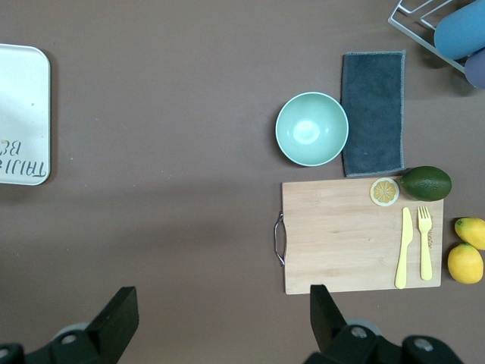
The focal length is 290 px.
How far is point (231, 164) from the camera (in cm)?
58.9
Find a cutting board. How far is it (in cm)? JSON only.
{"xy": [342, 236], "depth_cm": 59.7}
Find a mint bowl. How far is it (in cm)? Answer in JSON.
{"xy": [312, 123], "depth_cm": 56.9}
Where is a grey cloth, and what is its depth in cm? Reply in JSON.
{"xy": [373, 75], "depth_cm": 56.9}
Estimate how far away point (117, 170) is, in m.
0.588
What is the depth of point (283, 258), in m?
0.606
